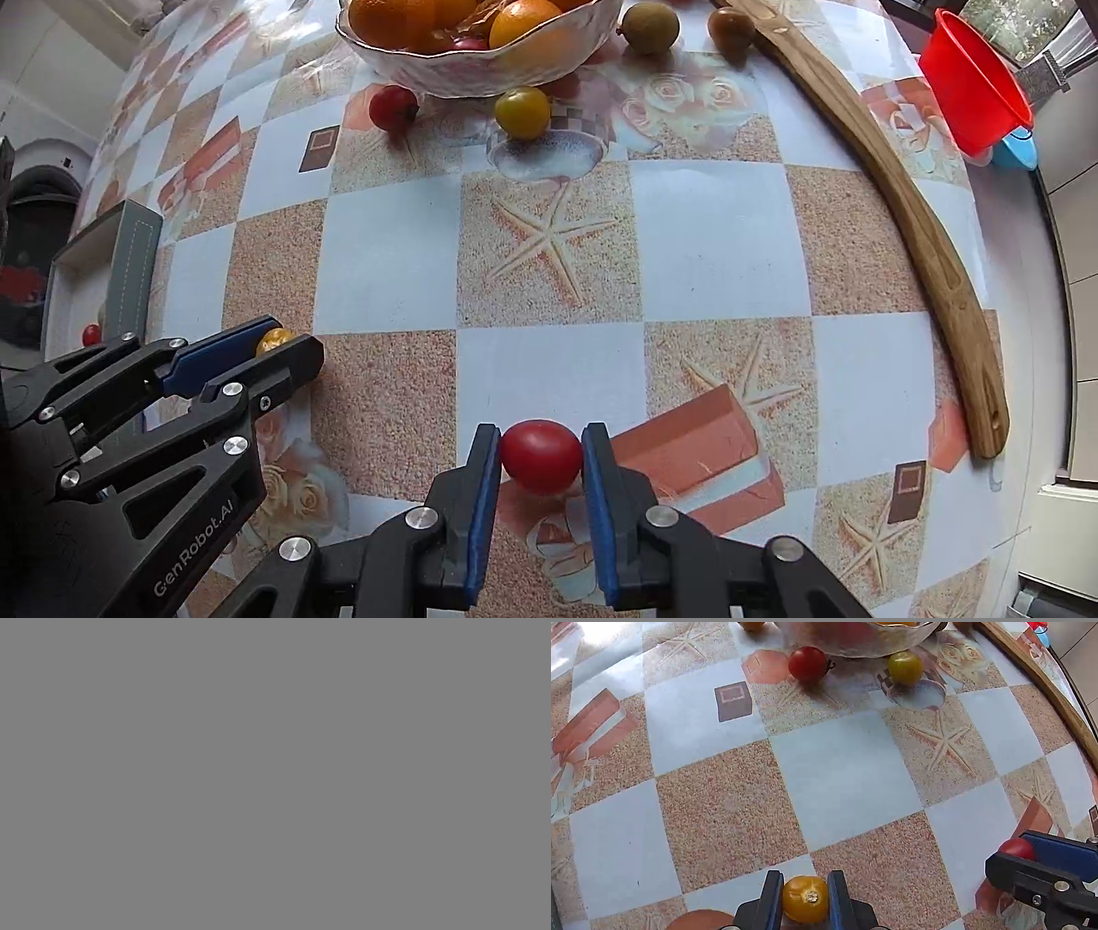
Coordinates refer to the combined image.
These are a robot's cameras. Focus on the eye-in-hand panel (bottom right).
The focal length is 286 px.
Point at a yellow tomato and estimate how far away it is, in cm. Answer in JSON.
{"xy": [805, 899], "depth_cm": 10.8}
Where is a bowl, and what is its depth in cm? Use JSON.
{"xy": [849, 628], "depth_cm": 12.0}
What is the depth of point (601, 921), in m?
0.116
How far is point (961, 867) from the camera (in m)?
0.137
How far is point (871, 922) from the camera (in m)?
0.087
